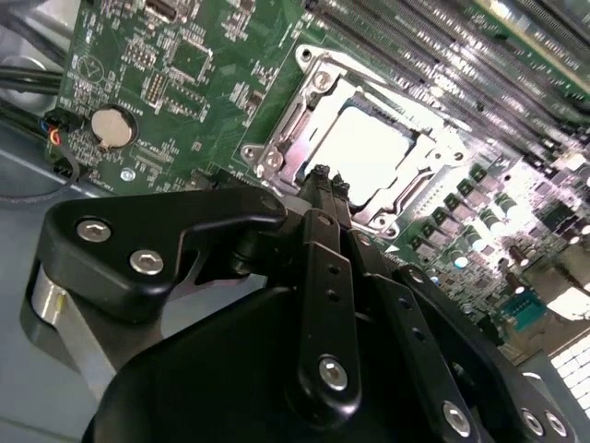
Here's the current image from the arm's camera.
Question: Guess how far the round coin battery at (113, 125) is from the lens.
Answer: 7.2 in.

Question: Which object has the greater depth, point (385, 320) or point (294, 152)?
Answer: Point (294, 152).

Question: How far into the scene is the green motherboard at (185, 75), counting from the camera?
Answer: 6.8 in.

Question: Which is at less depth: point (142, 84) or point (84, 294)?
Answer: Point (84, 294).

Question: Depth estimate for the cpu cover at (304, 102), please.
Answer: 6.8 in.

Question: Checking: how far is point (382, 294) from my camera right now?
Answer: 3.6 in.

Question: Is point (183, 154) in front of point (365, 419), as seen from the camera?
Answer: No.

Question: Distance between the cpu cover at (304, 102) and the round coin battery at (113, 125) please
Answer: 3.8 in.

